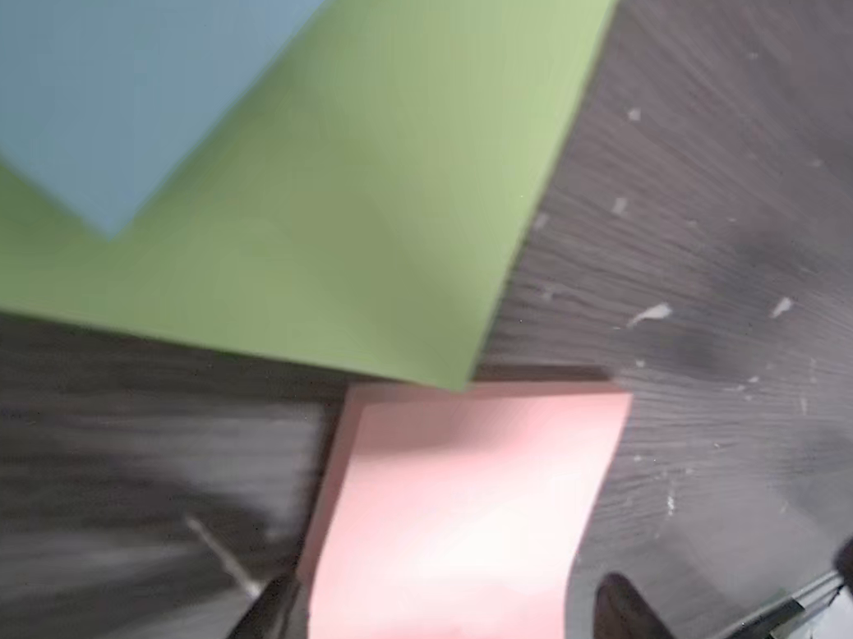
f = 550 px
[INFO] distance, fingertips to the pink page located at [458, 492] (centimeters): 2.0
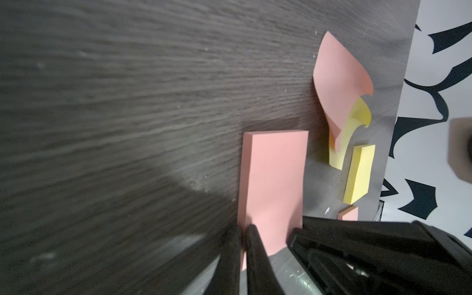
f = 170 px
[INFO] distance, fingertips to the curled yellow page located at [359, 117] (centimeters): 17.0
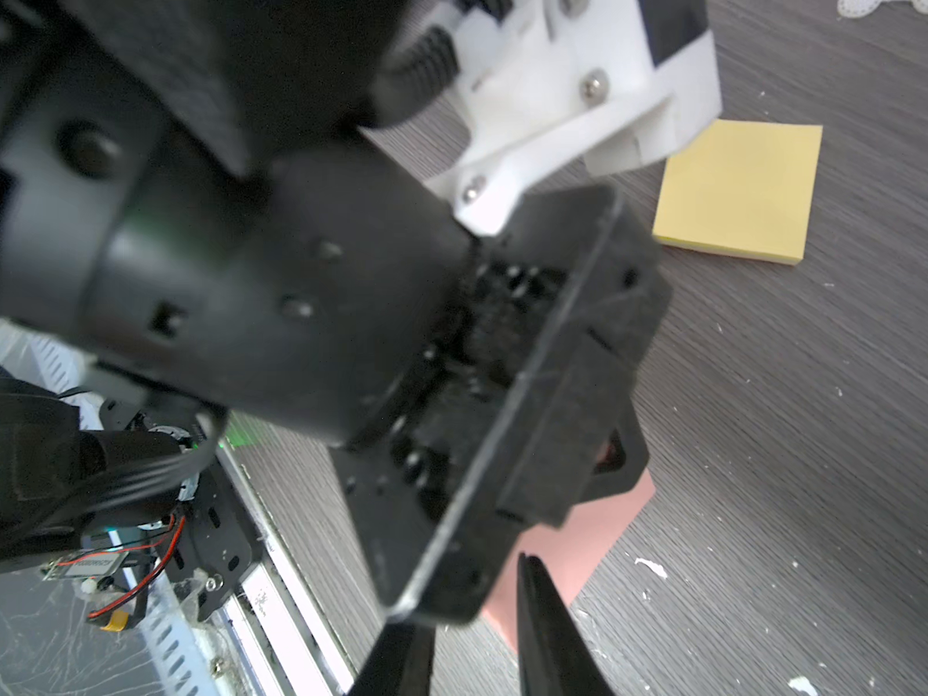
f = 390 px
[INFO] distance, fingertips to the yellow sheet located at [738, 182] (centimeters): 23.4
